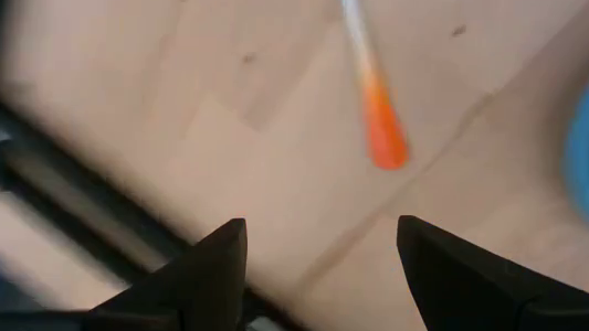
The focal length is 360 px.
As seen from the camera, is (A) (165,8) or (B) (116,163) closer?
(A) (165,8)

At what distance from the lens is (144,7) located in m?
0.241

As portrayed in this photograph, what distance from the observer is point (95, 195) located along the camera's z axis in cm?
29.0

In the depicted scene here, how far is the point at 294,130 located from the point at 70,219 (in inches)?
8.94

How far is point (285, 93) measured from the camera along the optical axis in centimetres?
23.4

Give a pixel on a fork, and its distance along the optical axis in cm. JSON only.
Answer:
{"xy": [368, 95], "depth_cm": 21.9}

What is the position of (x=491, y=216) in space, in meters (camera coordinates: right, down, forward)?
(0.122, 0.032, 0.224)

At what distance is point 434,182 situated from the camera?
22.7 cm

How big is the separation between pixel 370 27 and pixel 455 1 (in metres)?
0.045

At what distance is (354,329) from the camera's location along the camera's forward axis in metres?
0.286

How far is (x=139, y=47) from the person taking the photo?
253 mm

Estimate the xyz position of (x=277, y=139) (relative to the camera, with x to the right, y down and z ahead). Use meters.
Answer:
(-0.012, -0.018, 0.248)

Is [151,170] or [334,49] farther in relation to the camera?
[151,170]

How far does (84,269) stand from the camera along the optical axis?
351mm

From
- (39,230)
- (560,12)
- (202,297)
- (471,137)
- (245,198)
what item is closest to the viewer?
(202,297)

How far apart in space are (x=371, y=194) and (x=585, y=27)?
14.2 cm

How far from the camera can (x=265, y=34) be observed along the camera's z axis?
224 mm
